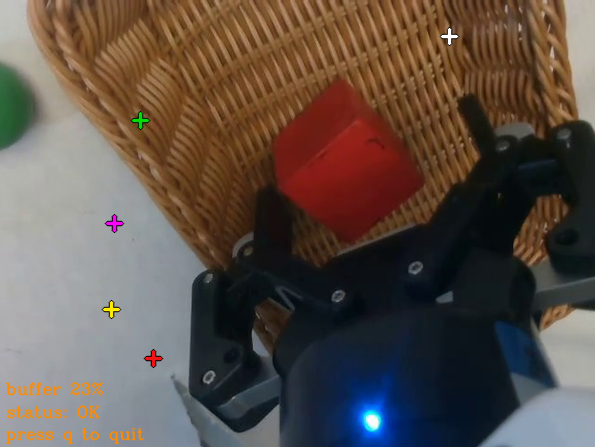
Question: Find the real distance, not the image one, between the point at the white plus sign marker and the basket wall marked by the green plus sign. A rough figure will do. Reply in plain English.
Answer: Close to 16 cm.

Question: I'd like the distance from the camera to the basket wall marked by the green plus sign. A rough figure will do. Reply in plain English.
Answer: Close to 24 cm.

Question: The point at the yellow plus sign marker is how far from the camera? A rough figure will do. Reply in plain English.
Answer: 37 cm from the camera.

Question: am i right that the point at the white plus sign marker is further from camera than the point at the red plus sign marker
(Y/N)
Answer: N

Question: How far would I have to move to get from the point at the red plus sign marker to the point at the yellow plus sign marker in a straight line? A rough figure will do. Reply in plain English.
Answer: Best guess: 5 cm.

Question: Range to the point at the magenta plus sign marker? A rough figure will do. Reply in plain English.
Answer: Approximately 33 cm.

